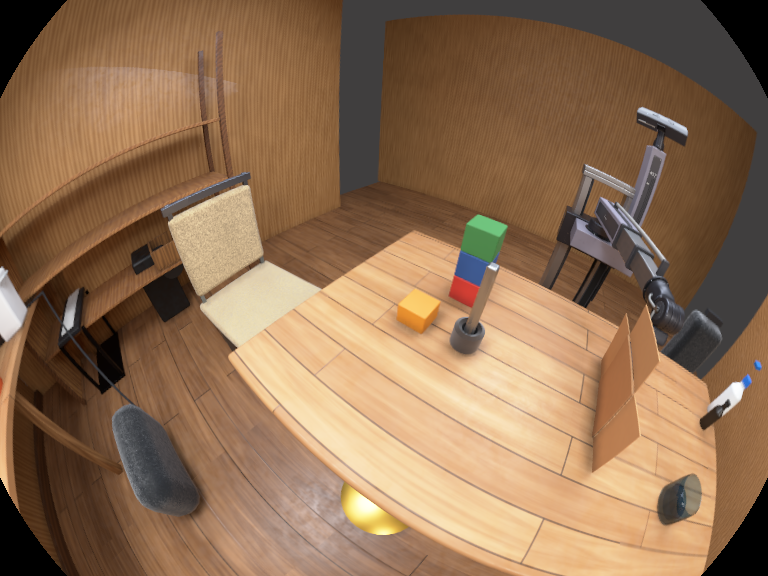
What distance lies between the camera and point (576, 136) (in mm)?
1934

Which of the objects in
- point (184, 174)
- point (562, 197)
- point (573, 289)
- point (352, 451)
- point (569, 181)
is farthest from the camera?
point (562, 197)

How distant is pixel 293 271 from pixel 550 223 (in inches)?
116.17

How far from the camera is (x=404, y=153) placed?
345.5 cm

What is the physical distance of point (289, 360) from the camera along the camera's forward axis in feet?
1.80

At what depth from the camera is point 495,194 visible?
2.96m

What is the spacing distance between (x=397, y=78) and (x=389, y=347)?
380.9 centimetres

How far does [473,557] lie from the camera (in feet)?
0.80

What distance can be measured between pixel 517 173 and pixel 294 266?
8.931 ft

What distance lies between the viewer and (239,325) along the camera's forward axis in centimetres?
98.0

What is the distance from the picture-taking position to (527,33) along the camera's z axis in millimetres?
1530

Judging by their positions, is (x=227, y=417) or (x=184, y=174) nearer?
(x=227, y=417)

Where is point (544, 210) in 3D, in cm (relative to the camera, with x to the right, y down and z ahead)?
(196.6, -94.9, 264.4)

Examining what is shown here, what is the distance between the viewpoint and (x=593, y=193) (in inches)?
83.71

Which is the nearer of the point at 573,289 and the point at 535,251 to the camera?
the point at 573,289

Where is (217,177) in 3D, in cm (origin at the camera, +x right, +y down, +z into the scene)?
(-110.5, -73.4, 135.8)

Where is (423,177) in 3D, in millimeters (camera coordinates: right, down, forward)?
(574, -1605, 3489)

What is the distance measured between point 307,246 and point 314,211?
664 millimetres

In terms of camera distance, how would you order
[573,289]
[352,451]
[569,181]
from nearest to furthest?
[352,451], [573,289], [569,181]

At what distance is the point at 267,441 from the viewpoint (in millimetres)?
999

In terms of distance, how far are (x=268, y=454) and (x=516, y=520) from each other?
1086mm

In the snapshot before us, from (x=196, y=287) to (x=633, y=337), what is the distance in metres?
1.56

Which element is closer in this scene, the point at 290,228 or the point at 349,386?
the point at 349,386
